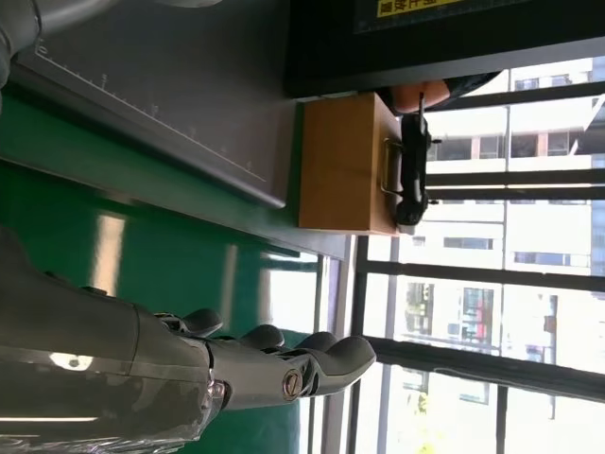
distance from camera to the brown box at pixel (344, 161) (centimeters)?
65.7 centimeters.
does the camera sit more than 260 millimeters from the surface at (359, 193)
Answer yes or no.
Yes.
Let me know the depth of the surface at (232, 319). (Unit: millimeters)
589 millimeters.
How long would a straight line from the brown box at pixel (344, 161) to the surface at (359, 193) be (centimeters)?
5.7 centimeters.
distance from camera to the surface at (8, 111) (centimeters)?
25.9 centimeters.
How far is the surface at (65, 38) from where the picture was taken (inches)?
10.2 inches.
